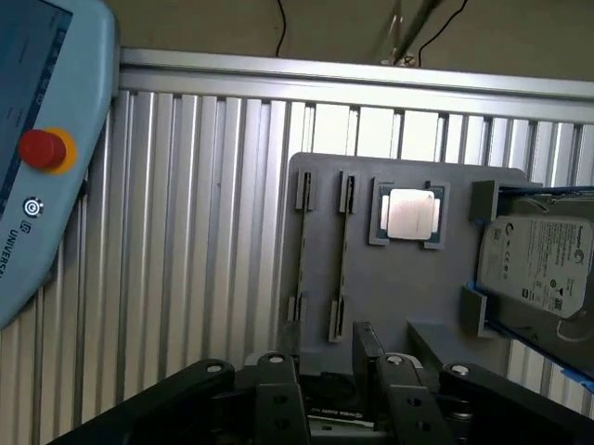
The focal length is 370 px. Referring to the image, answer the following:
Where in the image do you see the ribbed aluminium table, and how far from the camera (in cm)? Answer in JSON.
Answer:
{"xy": [187, 231], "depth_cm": 33.5}

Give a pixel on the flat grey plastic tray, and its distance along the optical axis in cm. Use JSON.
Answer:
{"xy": [409, 298], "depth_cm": 32.5}

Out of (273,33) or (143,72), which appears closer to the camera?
(143,72)

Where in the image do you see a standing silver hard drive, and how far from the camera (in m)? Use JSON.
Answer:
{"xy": [538, 264], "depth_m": 0.239}

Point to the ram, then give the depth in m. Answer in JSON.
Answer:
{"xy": [342, 260], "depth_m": 0.319}

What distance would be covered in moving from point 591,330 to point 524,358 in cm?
16.4

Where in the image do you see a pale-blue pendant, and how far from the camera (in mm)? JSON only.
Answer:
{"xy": [69, 88], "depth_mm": 285}

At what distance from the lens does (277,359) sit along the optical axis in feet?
0.360

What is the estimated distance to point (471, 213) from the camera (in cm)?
31.5

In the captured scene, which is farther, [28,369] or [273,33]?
[273,33]

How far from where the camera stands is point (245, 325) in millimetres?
338

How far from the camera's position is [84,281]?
0.344 m

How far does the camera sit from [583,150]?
0.324 metres

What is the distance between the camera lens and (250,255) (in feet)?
1.100

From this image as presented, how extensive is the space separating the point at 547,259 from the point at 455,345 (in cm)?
9.1

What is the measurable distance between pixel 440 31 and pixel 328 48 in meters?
0.368

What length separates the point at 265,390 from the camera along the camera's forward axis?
0.290 feet

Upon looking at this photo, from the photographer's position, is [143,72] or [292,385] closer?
[292,385]

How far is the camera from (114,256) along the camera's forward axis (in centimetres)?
33.8

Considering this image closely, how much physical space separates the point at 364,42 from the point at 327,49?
121 millimetres

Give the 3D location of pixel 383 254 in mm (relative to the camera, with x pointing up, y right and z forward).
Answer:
(-24, 77, 323)

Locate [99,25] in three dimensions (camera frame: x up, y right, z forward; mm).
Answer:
(157, -153, 281)
